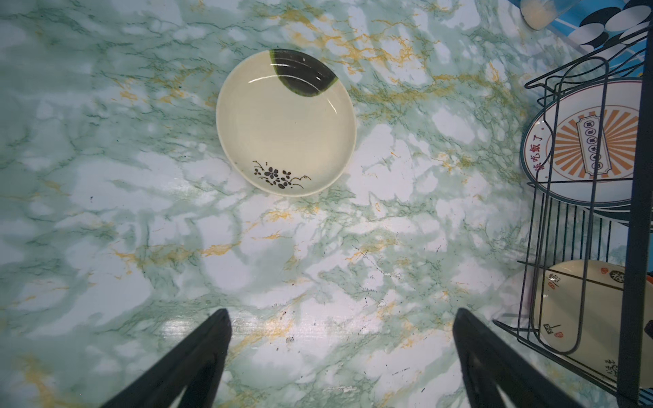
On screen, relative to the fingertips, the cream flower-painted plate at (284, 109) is higher.
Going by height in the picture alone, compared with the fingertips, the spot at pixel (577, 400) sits lower.
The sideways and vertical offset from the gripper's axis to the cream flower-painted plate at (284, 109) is 0.06 m to the left and 0.05 m up.
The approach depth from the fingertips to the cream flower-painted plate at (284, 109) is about 0.21 m.
